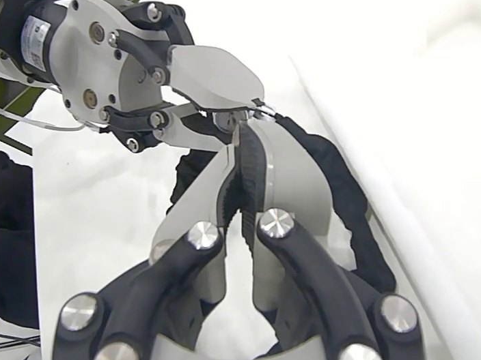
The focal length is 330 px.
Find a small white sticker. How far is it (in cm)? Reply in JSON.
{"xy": [35, 30], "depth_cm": 18.6}
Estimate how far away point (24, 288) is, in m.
0.538
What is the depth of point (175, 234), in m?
0.090
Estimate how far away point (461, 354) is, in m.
0.136
